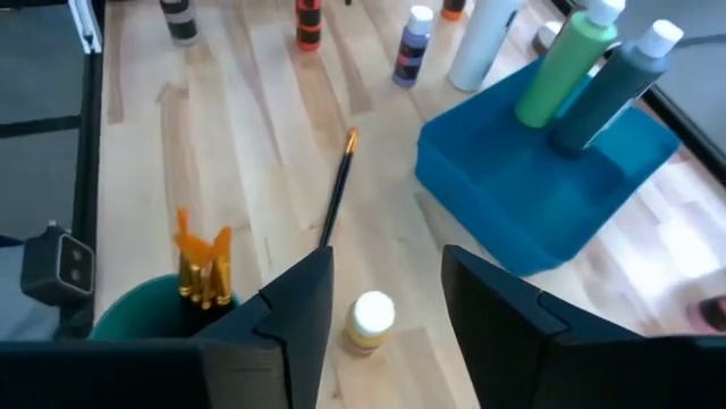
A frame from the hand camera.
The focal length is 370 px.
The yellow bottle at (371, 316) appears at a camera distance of 0.240 meters.
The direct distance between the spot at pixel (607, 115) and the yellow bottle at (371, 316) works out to 0.356 meters.
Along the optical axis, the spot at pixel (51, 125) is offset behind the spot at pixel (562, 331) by 1.294 meters.
